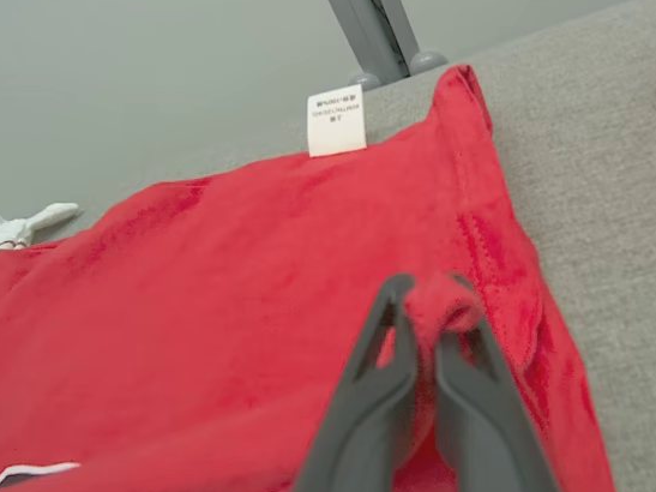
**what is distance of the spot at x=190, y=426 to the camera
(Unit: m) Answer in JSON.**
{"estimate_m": 0.176}

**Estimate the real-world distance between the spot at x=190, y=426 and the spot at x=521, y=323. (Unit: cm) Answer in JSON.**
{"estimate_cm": 9.9}

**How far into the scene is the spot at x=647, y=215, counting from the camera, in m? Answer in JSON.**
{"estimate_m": 0.161}

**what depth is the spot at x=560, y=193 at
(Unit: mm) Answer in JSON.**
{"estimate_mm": 185}

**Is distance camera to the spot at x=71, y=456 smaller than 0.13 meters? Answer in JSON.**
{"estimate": false}

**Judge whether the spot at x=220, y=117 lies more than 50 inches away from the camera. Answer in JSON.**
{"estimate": false}

